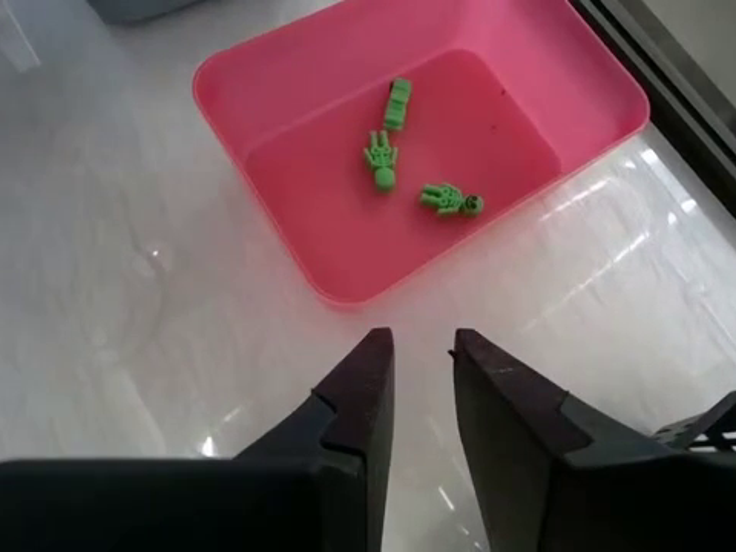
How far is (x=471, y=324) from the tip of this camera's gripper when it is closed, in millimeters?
160

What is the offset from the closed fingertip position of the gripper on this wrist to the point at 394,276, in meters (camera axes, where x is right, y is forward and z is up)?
(0.000, 0.156, 0.018)

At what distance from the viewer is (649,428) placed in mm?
256

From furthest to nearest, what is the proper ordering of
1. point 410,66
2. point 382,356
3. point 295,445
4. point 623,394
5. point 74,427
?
point 410,66 → point 623,394 → point 74,427 → point 382,356 → point 295,445

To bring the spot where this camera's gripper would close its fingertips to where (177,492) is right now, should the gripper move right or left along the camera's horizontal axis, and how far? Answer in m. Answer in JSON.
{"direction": "left", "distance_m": 0.028}

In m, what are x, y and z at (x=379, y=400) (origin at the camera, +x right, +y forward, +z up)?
(0.002, 0.074, -0.018)

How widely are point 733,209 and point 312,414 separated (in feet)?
1.081

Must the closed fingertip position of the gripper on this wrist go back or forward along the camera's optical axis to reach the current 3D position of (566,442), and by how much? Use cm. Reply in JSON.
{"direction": "back", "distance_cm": 4.8}

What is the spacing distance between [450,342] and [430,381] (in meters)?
0.023

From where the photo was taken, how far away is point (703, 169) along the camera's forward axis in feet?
0.980

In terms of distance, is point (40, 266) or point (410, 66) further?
point (410, 66)

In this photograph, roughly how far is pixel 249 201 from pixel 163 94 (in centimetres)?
8.2

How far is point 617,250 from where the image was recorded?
0.283m

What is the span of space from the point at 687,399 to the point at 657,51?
0.215 meters

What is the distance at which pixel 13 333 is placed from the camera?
0.790ft

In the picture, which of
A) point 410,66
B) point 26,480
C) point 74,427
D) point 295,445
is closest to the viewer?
point 26,480

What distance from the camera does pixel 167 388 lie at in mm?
241

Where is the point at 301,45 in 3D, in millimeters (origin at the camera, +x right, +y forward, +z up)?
(-31, 237, 110)

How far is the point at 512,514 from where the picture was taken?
0.239 ft

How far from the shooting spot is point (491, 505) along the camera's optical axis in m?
0.082

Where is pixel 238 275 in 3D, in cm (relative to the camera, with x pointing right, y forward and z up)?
(-6.6, 25.9, 0.0)

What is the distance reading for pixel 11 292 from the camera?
9.69 inches

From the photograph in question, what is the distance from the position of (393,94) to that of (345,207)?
6.9 centimetres

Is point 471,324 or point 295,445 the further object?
point 471,324

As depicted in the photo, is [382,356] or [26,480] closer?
[26,480]

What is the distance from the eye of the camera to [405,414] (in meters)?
0.248

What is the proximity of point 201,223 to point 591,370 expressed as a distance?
8.70 inches
